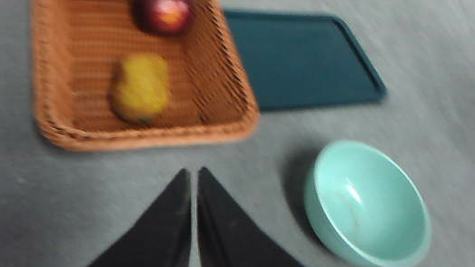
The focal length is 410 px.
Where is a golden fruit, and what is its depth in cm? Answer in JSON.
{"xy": [141, 87], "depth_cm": 37.0}
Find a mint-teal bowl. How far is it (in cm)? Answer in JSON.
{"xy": [367, 218], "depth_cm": 43.4}
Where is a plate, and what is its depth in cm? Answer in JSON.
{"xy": [301, 57], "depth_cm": 56.0}
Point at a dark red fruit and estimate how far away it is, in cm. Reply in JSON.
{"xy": [165, 9], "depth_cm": 43.9}
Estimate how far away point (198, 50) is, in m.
0.458
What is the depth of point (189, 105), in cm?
43.5
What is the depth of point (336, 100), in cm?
52.9
